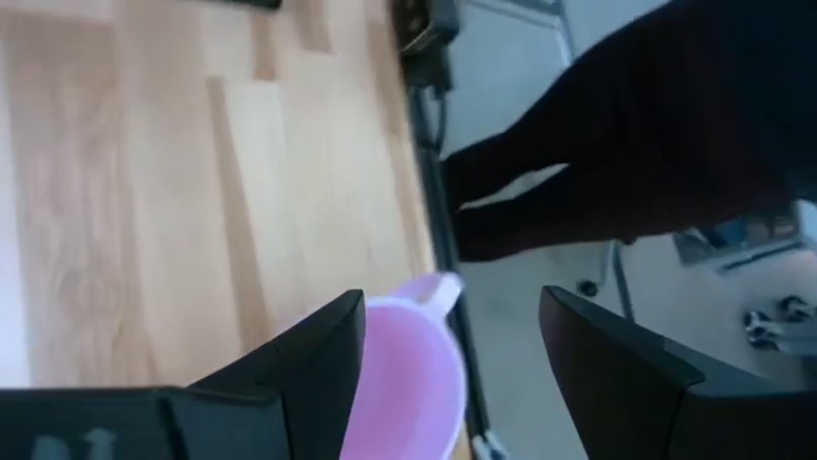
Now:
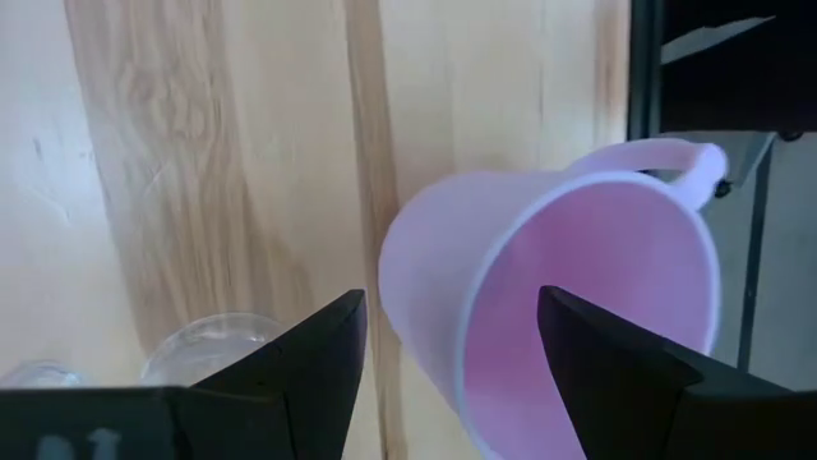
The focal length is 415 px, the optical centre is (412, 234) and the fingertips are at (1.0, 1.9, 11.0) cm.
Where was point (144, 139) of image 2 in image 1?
[69, 318]
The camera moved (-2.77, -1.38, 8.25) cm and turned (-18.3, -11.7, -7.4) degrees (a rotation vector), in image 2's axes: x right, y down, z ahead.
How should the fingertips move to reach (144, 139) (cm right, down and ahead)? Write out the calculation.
In image 1: (69, 318)
Lens distortion: small
With the camera's turn undone = (69, 318) rotated by (18.3, 11.7, 7.4) degrees = (193, 148)
Disparity in x = 193 - 144 = 49 px
Pixels from centre = 193 - 412 = -219 px
Depth = (focal length * move right - pixels from centre * move ahead) / disparity = (415 * (-2.77) - (-219) * 8.25) / 49 = (-1149.55 - (-1806.75)) / 49 = 657.2 / 49 = 13.4 cm
Right of the camera = (x - centre x) * depth / focal length = (144 - 412) * 13.4 / 415 = -8.7 cm
Down from the camera = (y - centre y) * depth / focal length = (139 - 234) * 13.4 / 415 = -3.1 cm
From the fingertips = (right, down, depth) - fingertips = (-8.7, -3.1, 13.4) - (1.0, 1.9, 11.0) = (-9.7, -5.0, 2.4) cm
Would the fingertips close on that exact spot? no
